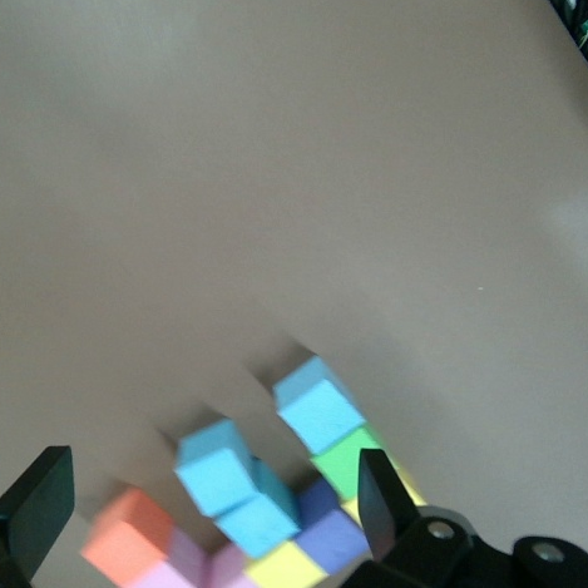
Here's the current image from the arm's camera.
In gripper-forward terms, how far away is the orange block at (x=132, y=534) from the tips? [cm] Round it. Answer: Approx. 32 cm.
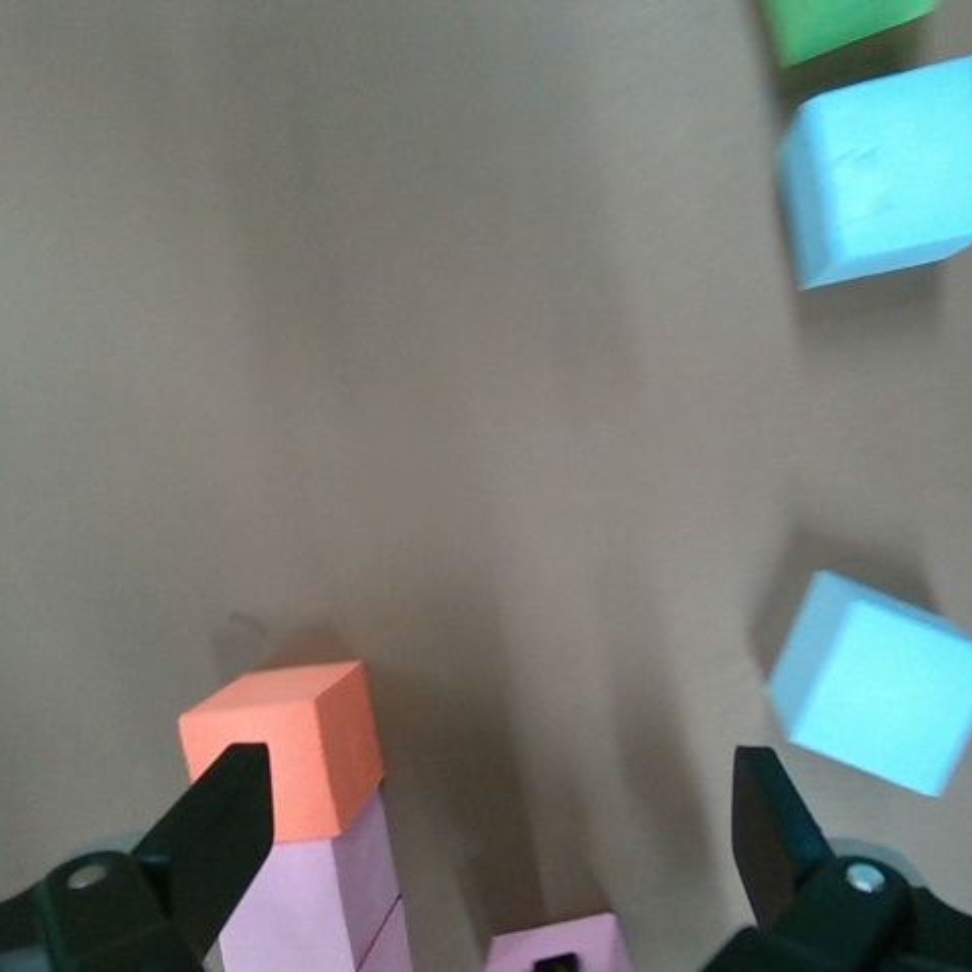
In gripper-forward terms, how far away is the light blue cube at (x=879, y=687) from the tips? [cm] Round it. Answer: Approx. 13 cm.
